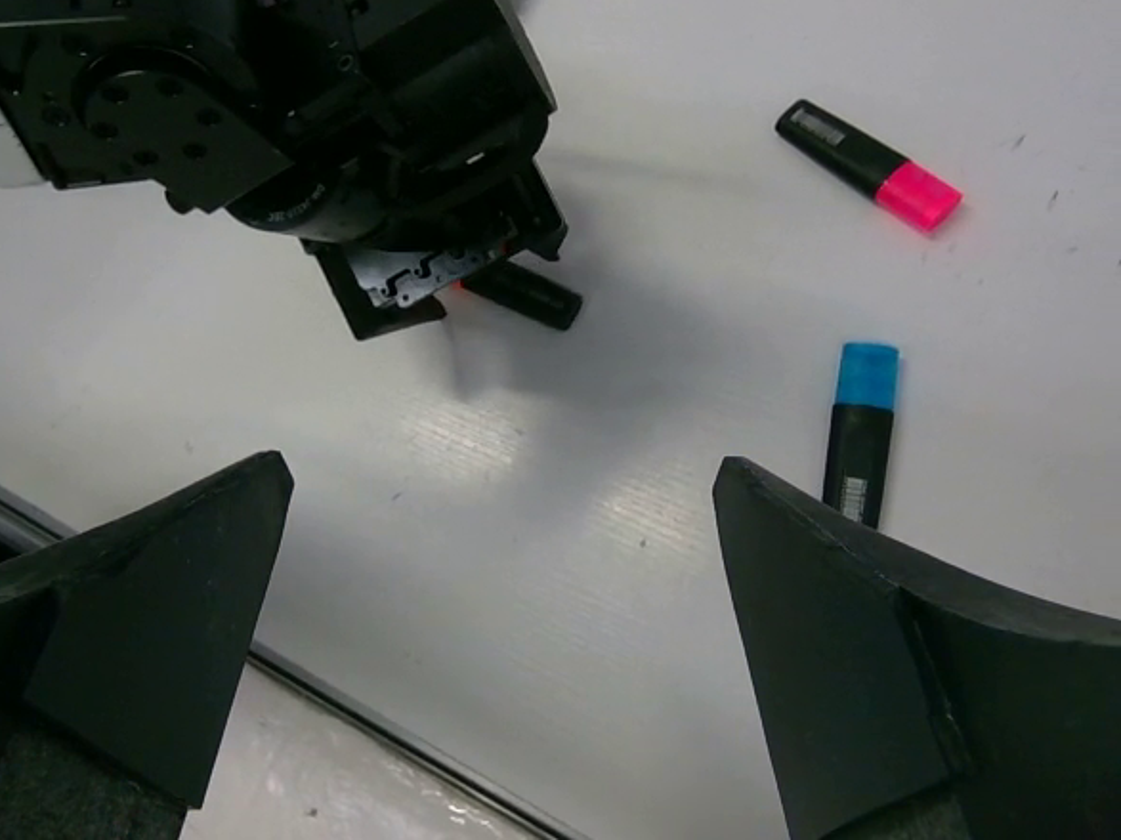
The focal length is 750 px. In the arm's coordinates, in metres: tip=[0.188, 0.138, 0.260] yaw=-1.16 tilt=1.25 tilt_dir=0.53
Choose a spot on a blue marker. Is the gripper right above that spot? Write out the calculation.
Blue marker: pixel (860, 440)
Spot straight below the gripper: (693, 582)
Offset right in the image ≈ 0.083 m
Offset up in the image ≈ 0.061 m
Image right, in the arm's axes = (cos(yaw), sin(yaw)) = (cos(-1.16), sin(-1.16)) = (0.399, -0.917)
Image up, in the arm's axes = (-sin(yaw), cos(yaw)) = (0.917, 0.399)
Move = offset right * image right + offset up * image up = 0.083 * (0.399, -0.917) + 0.061 * (0.917, 0.399) = (0.089, -0.052) m
Target = tip + move = (0.188, 0.138) + (0.089, -0.052) = (0.277, 0.086) m
Length of the move = sqrt(0.089^2 + (-0.052)^2) = 0.103 m
Lined up (within 0.02 m)? 0.103 >= 0.02, so no
